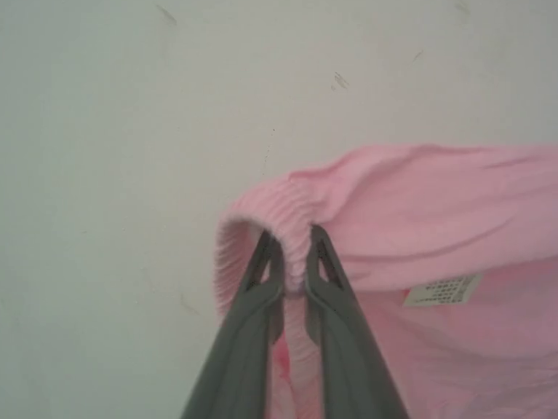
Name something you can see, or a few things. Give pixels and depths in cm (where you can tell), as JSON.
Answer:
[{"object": "garment", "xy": [497, 223]}, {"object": "pale wall", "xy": [25, 114], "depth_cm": 22.4}, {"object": "small white label", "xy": [441, 289]}]

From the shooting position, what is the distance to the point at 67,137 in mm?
231

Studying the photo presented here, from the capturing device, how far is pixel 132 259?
264mm

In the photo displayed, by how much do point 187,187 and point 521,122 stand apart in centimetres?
29.3

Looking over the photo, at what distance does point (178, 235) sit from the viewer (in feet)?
0.864

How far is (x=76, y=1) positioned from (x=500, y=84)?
1.040 feet

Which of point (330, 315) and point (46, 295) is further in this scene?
point (46, 295)

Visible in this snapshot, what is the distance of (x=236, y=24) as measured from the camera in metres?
0.229

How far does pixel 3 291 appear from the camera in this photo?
0.256 meters

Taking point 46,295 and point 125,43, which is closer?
point 125,43

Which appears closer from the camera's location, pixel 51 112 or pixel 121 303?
pixel 51 112

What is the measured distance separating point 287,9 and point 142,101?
0.113 metres

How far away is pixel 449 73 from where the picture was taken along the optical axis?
0.894 feet

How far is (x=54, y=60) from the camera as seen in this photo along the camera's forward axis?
218 mm

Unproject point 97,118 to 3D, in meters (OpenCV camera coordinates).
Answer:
(-0.115, -0.058, 0.232)

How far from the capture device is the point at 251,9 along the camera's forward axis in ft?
0.745

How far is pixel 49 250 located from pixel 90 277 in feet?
0.108

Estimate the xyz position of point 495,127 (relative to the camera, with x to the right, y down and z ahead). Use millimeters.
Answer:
(192, -72, 301)
